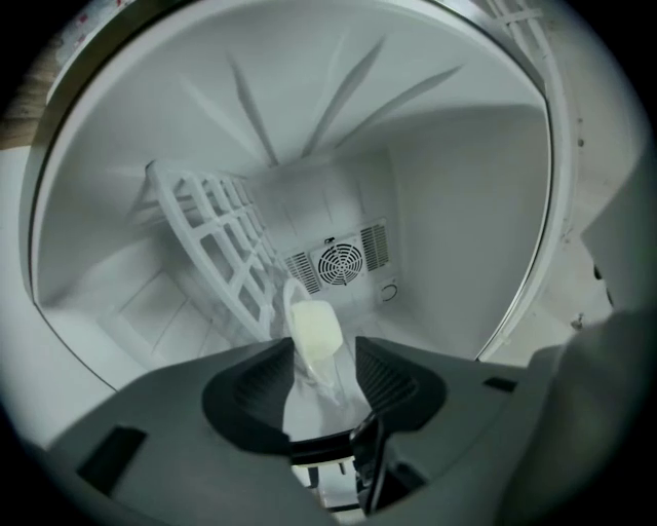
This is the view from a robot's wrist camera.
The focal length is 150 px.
Input: Which of the two, the surface at (466, 310) or the white-walled fridge at (462, 207), is further from the camera?
(a) the white-walled fridge at (462, 207)
(b) the surface at (466, 310)
Output: (b) the surface at (466, 310)
Input: Estimate the distance that separates the surface at (228, 312) and the surface at (313, 171).
(a) 11 centimeters
(b) 29 centimeters
(c) 7 centimeters
(d) 18 centimeters
Output: (b) 29 centimeters
Input: Estimate the distance that separates the white-walled fridge at (462, 207) and the surface at (430, 168).
(a) 6 centimeters
(b) 22 centimeters
(c) 12 centimeters
(d) 43 centimeters
Output: (a) 6 centimeters
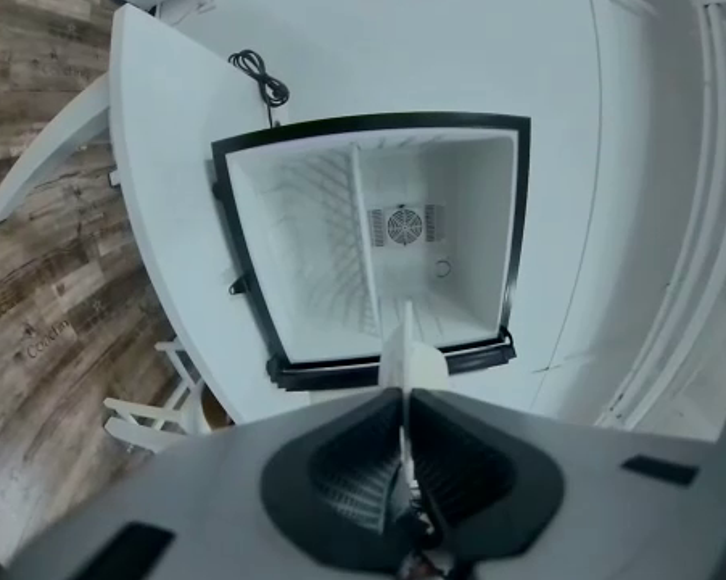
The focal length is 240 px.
Input: Which of the two, the empty fridge at (298, 247) or the surface at (475, 236), is further from the camera?
(a) the surface at (475, 236)
(b) the empty fridge at (298, 247)
Output: (b) the empty fridge at (298, 247)
Input: Estimate the distance that separates the surface at (372, 360) and the empty fridge at (298, 247).
(a) 14 centimeters
(b) 138 centimeters
(c) 64 centimeters
(d) 30 centimeters
Output: (d) 30 centimeters
Input: Estimate the distance that separates the surface at (617, 366) and the surface at (544, 266).
(a) 62 centimeters
(b) 268 centimeters
(c) 101 centimeters
(d) 164 centimeters
Output: (d) 164 centimeters
